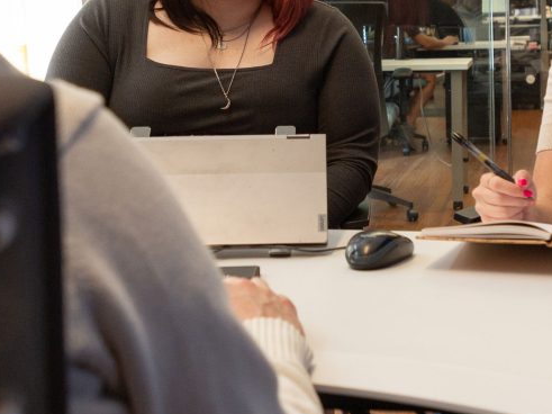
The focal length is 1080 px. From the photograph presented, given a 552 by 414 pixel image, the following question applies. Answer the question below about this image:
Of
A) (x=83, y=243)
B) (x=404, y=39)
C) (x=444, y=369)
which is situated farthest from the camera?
(x=404, y=39)

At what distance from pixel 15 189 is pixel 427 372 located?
68 cm

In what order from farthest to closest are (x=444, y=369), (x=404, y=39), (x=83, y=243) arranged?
1. (x=404, y=39)
2. (x=444, y=369)
3. (x=83, y=243)

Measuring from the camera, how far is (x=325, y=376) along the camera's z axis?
111cm

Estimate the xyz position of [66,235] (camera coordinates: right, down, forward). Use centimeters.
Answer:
(-11, 1, 58)

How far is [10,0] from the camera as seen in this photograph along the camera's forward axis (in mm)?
5607

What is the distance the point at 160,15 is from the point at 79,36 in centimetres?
18

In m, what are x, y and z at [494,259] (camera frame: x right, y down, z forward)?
(0.31, 0.07, 1.54)

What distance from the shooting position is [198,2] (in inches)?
92.1

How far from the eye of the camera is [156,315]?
61 centimetres

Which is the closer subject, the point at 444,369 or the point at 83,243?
the point at 83,243

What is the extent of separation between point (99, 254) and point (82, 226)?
0.02 m

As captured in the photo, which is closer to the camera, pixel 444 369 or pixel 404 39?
pixel 444 369

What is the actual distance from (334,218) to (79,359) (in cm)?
152

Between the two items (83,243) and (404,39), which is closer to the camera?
(83,243)

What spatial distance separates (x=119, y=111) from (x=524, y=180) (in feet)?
3.14

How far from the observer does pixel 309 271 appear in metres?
1.54

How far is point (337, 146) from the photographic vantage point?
2.28m

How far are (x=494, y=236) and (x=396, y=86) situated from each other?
4168mm

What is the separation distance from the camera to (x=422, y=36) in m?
5.49

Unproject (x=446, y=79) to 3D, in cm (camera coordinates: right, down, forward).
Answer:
(88, -65, 547)

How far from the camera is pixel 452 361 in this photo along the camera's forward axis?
44.9 inches

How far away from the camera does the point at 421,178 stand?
19.4 feet
